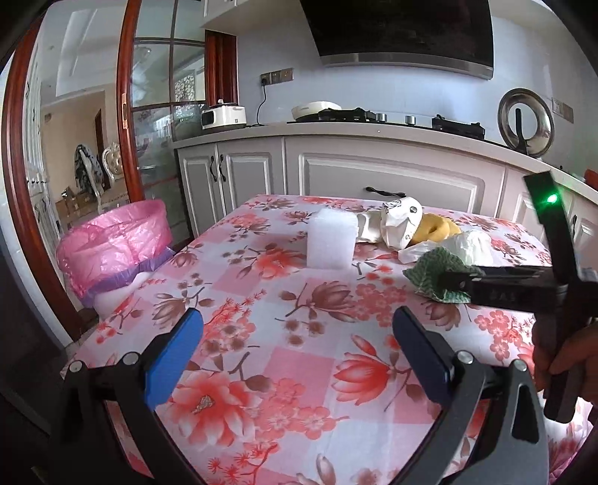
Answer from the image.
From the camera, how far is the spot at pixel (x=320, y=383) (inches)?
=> About 6.5 in.
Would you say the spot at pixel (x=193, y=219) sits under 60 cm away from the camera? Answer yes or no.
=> no
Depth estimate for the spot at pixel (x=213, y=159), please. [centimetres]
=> Around 98.4 cm.
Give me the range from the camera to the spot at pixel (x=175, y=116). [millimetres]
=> Close to 1179 mm.
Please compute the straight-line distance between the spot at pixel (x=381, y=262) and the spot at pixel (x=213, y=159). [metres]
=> Estimated: 0.952 m.
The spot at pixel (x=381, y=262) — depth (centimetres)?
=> It's about 31.2 cm away.
